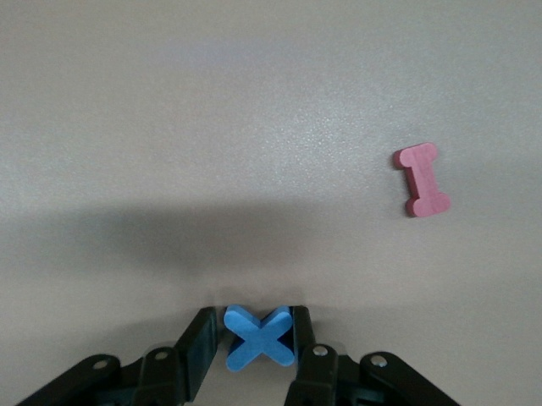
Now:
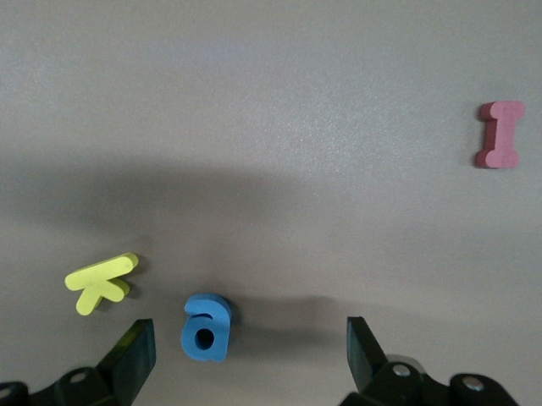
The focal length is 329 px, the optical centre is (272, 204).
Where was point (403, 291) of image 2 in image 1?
hidden
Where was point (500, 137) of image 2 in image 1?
[420, 184]
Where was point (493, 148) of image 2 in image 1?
[418, 196]
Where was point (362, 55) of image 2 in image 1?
[251, 145]
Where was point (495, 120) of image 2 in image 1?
[409, 168]
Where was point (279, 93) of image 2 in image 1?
[178, 209]
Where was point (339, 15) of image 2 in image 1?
[214, 114]
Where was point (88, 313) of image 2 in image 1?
out of view
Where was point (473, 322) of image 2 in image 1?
[466, 380]
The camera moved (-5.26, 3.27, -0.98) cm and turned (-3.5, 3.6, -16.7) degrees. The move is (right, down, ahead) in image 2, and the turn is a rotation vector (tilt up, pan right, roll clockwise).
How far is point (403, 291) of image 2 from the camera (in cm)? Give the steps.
In image 1: hidden, so can't triangulate
Estimated depth ≈ 17.2 cm
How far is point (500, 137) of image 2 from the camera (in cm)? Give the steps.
In image 1: (420, 184)
Lens distortion: small
Corrected for the turn = (420, 184) rotated by (3.5, -3.6, 16.7) degrees = (399, 204)
Parallax in x = 399 − 500 = -101 px
Pixels from centre = 399 − 272 = 127 px
Depth = (focal length × move right − pixels from centre × move ahead) ÷ parallax = (329 × (-5.26) − 127 × (-0.98)) ÷ (-101) = (-1730.54 − (-124.46)) ÷ (-101) = -1606.08 ÷ (-101) = 15.9 cm
